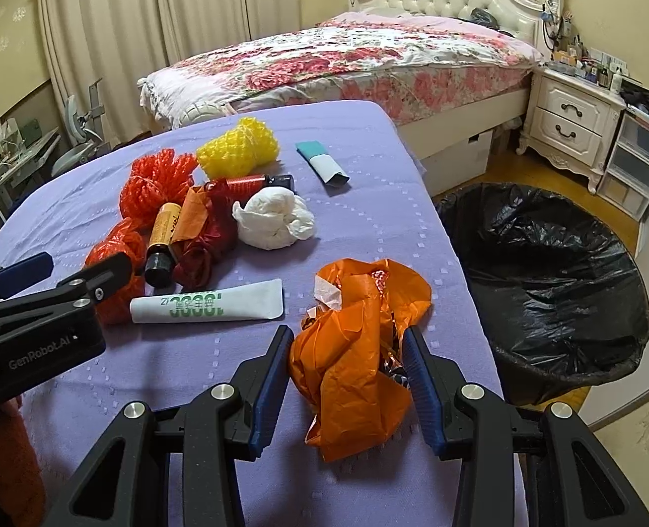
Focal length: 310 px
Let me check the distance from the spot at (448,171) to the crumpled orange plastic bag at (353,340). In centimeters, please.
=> about 125.5 centimeters
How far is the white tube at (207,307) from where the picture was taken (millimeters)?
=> about 157 millimeters
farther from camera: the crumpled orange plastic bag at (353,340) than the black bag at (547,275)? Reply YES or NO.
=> NO
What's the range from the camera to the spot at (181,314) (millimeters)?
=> about 155 millimeters
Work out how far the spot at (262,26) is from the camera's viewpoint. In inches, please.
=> about 89.6 inches
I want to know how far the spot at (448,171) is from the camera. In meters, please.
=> about 1.168 meters
